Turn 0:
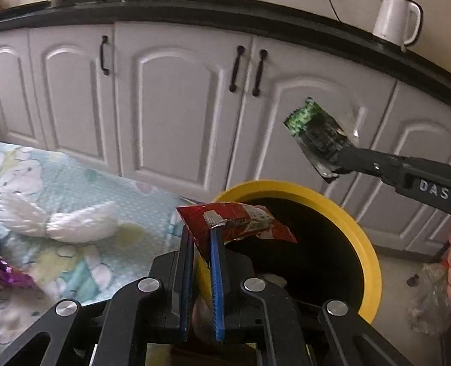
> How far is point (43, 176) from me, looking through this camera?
28.0cm
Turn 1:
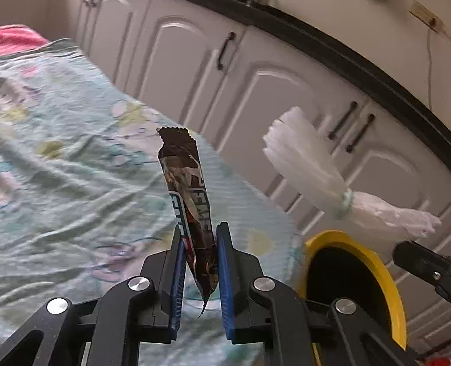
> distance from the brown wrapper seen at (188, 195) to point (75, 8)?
141.2cm
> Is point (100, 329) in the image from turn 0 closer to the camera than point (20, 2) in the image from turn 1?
yep
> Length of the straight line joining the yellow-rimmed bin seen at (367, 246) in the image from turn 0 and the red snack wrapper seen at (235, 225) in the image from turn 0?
31.6cm
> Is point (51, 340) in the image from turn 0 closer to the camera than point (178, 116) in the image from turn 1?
yep
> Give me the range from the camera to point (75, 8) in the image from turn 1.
94.4cm
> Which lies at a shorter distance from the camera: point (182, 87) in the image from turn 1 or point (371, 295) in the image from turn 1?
point (371, 295) in the image from turn 1
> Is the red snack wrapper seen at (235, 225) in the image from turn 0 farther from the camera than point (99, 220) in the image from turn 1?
nope
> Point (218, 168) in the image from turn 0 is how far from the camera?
84.3cm
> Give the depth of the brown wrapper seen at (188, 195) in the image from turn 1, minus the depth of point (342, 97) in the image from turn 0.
-51.0cm
